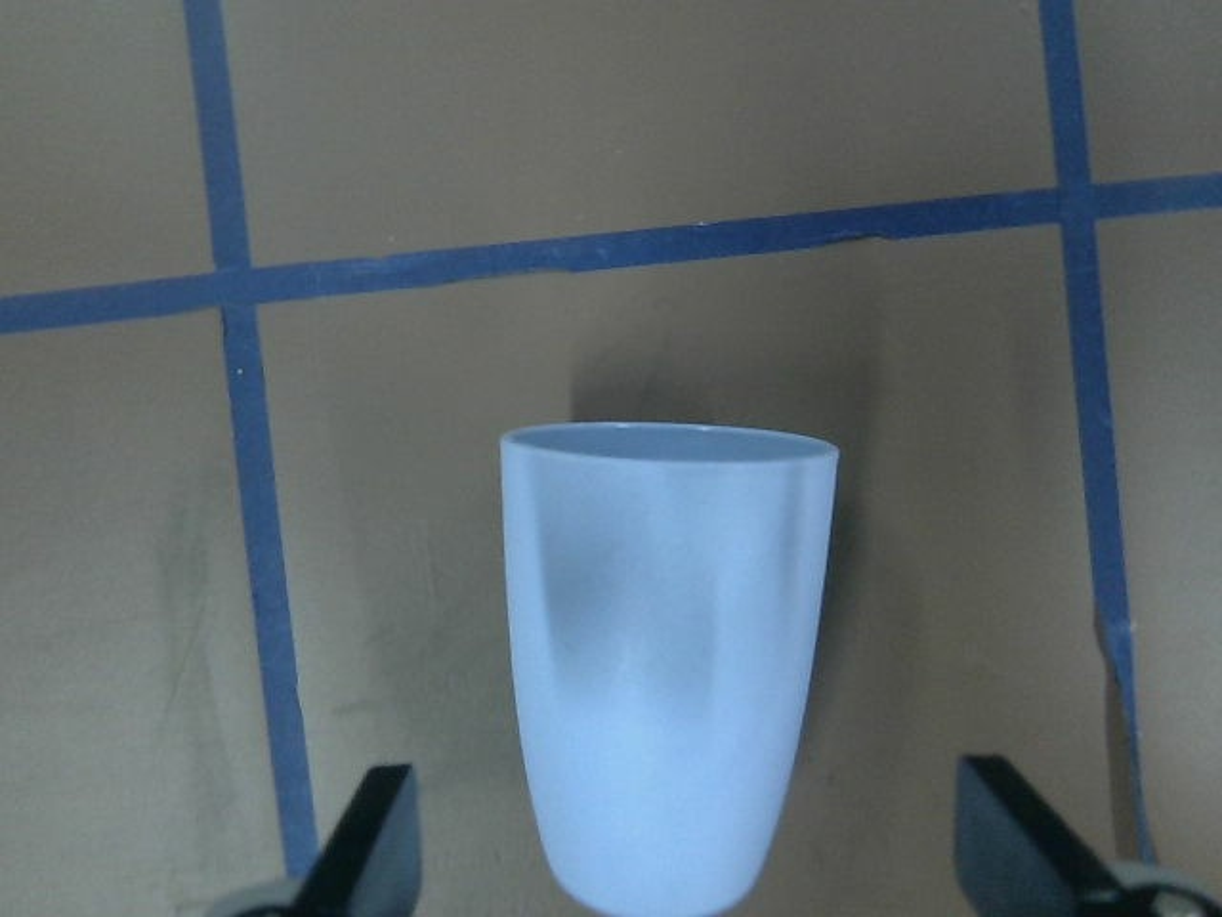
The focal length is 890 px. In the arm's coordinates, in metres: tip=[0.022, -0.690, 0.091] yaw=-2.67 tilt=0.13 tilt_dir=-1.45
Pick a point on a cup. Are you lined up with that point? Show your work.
Cup: at (669, 648)
Going straight down, the gripper lands at: (667, 738)
Error right in the picture ≈ 0.001 m
Error up in the picture ≈ 0.020 m
Picture right, in the arm's axes = (cos(yaw), sin(yaw)) = (cos(-2.67), sin(-2.67)) = (-0.891, -0.454)
Picture up, in the arm's axes = (-sin(yaw), cos(yaw)) = (0.454, -0.891)
Move = error right × picture right + error up × picture up = 0.001 × (-0.891, -0.454) + 0.020 × (0.454, -0.891) = (0.008, -0.018) m
Target = tip + move = (0.022, -0.690) + (0.008, -0.018) = (0.030, -0.708) m
Length of the move = √(0.008² + (-0.018)²) = 0.01970 m
Lined up (within 0.02 m)? 0.01970 < 0.02, so yes
